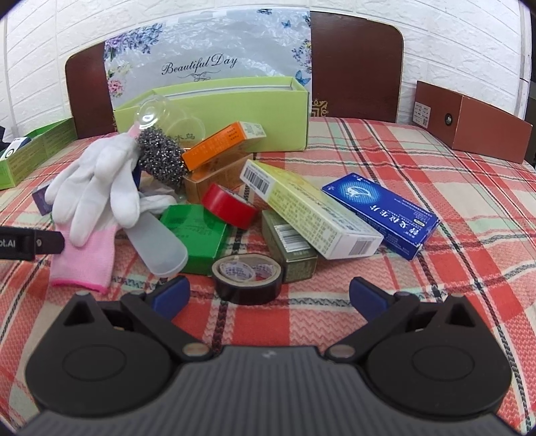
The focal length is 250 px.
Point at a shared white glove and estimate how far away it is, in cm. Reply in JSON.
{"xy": [97, 188], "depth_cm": 17.0}
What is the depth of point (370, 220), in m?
0.194
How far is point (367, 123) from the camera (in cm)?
44.2
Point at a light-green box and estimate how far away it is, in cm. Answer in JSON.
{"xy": [235, 111], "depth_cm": 29.5}
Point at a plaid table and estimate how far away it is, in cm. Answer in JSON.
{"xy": [419, 141], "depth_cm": 38.3}
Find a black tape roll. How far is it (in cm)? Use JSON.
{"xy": [248, 275], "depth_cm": 14.7}
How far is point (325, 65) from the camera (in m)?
0.434
